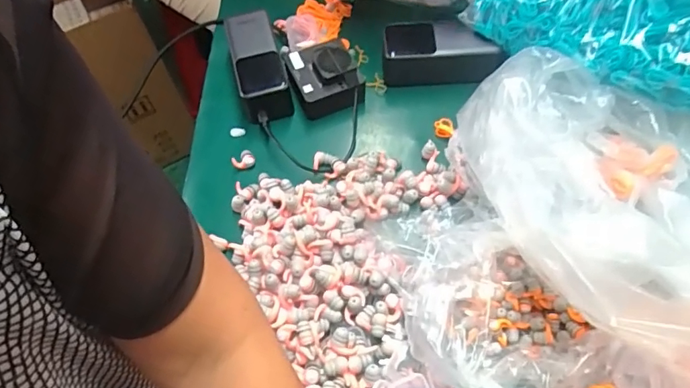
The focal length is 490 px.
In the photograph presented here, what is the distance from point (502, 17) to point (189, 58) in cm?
110.9

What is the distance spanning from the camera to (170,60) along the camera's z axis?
145.5cm

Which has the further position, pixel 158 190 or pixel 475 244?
pixel 475 244

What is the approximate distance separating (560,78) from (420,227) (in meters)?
0.195

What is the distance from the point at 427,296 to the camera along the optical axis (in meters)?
0.383

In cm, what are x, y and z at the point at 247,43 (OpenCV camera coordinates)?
(-11.1, -17.1, 55.1)

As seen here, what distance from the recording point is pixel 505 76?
408 mm

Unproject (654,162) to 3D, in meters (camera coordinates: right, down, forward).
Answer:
(0.270, -0.027, 0.425)

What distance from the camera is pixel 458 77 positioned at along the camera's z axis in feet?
1.803

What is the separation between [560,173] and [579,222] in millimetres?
43

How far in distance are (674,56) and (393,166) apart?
271mm

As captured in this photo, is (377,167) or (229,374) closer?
(229,374)

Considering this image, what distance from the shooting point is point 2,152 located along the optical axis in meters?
0.180

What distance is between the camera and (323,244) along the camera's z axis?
43.6 cm

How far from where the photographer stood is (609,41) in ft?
1.495

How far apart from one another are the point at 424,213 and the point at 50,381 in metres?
0.329

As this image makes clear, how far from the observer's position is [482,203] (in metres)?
0.422

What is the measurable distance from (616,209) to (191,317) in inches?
11.45

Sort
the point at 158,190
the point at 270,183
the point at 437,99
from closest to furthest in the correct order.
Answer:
the point at 158,190 < the point at 270,183 < the point at 437,99

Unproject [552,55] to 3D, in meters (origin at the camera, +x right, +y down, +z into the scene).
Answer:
(0.177, -0.118, 0.415)

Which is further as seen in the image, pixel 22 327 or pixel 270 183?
pixel 270 183

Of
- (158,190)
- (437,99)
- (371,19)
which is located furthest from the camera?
(371,19)

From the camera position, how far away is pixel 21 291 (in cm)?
21.2
